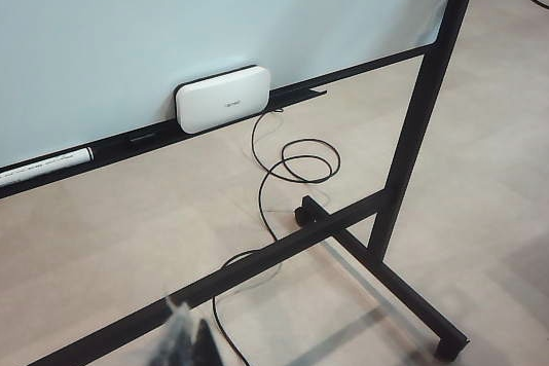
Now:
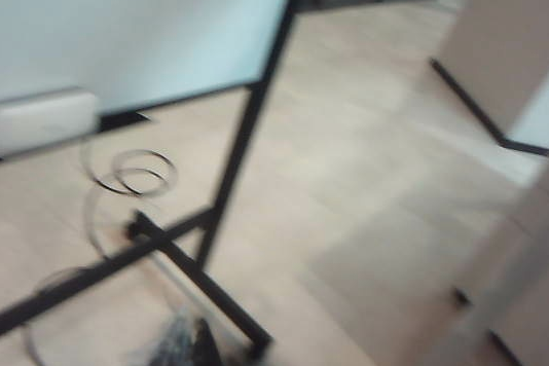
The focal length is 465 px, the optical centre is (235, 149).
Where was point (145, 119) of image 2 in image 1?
[317, 95]
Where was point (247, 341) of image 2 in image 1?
[432, 337]
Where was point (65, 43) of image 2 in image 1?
[241, 21]
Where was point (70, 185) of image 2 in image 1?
[241, 175]
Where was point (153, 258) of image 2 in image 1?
[326, 246]
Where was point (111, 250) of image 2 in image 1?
[285, 236]
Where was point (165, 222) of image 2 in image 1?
[336, 209]
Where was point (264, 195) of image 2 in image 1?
[444, 182]
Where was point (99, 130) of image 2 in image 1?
[274, 106]
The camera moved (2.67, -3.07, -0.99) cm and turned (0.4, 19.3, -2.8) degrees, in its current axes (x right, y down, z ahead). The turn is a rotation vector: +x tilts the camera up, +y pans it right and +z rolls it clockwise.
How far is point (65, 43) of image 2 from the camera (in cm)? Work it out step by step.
Match in image 1: (241, 21)
Lens distortion: small
With the camera's turn undone = (241, 21) rotated by (-0.4, -19.3, 2.8) degrees = (86, 14)
Shift in y = 14 − 43 = -29 px
Pixels from centre = 14 − 149 = -135 px
Depth = (focal length × move down − pixels from centre × move ahead) ÷ shift = (465 × (-3.07) − (-135) × (-0.99)) ÷ (-29) = (-1427.55 − 133.65) ÷ (-29) = -1561.2 ÷ (-29) = 53.8 cm
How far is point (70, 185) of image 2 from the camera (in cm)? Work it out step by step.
Match in image 1: (241, 175)
Lens distortion: small
With the camera's turn undone = (241, 175) rotated by (-0.4, -19.3, 2.8) degrees = (77, 176)
Shift in y = 176 − 185 = -9 px, too small to triangulate
Depth ≈ 150.1 cm
